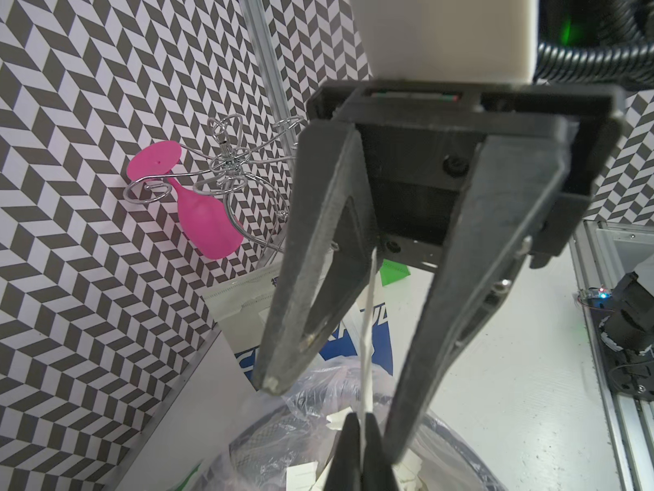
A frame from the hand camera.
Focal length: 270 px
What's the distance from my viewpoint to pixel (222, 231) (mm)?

476

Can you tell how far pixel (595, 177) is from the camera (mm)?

77

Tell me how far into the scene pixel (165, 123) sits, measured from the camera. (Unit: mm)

478

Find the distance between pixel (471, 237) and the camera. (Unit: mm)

64

